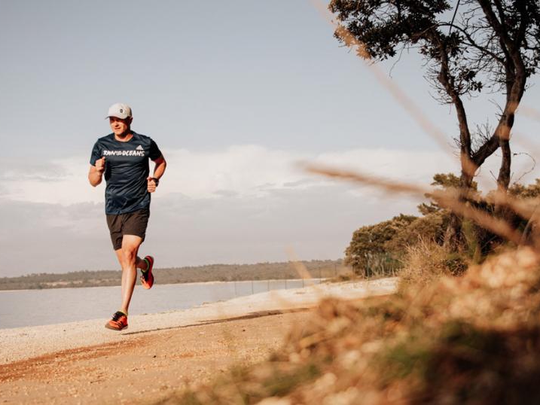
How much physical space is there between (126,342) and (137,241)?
161 cm

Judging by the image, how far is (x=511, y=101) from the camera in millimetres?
11042

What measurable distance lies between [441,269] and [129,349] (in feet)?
11.3

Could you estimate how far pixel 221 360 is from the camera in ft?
12.3

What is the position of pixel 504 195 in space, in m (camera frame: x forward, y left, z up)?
(1.44, -0.60, 0.02)

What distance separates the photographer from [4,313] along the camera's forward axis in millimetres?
40843

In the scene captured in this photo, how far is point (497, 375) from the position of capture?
1.04 m

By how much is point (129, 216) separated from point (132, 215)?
0.06 metres

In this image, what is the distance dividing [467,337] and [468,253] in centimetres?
99

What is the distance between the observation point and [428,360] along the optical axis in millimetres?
1179

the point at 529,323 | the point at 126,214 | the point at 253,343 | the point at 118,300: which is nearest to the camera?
the point at 529,323

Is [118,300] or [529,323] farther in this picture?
[118,300]

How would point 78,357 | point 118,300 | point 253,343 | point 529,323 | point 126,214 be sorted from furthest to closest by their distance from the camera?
point 118,300, point 126,214, point 78,357, point 253,343, point 529,323

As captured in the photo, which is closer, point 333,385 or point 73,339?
point 333,385

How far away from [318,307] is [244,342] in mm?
2761

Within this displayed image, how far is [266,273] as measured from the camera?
4.15 m

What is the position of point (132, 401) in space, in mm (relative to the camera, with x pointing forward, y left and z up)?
(2533, 628, -912)

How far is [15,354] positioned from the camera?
20.8ft

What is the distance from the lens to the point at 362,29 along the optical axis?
1363 centimetres

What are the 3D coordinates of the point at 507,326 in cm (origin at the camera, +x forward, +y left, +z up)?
(125, -53, -27)

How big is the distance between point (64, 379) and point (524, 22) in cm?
1162

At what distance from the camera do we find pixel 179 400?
1.91m
